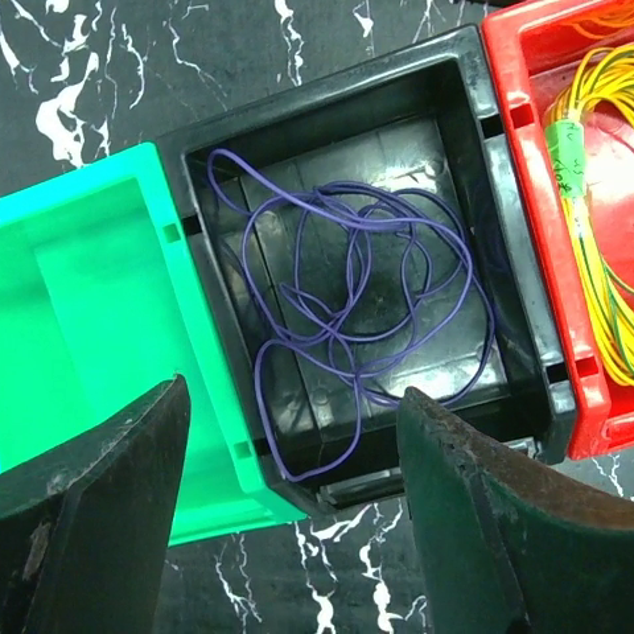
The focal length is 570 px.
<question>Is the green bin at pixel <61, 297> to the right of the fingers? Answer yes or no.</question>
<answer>no</answer>
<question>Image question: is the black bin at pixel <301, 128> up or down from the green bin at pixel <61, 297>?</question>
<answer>up</answer>
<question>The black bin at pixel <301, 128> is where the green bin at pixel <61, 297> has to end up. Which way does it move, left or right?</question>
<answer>right</answer>
